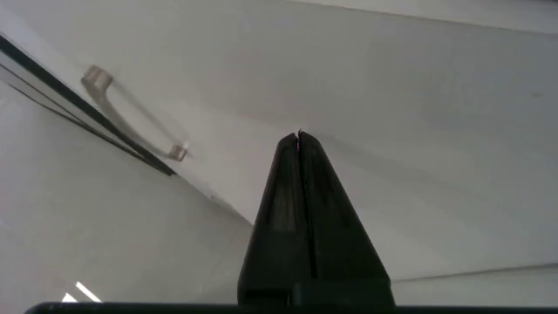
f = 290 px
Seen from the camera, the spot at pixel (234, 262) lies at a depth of 0.942 metres.
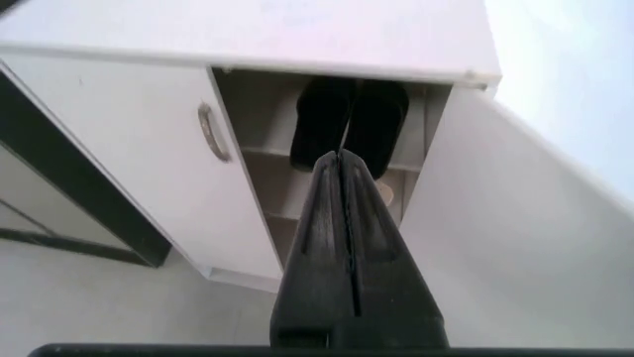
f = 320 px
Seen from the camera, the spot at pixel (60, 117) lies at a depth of 0.437 metres.
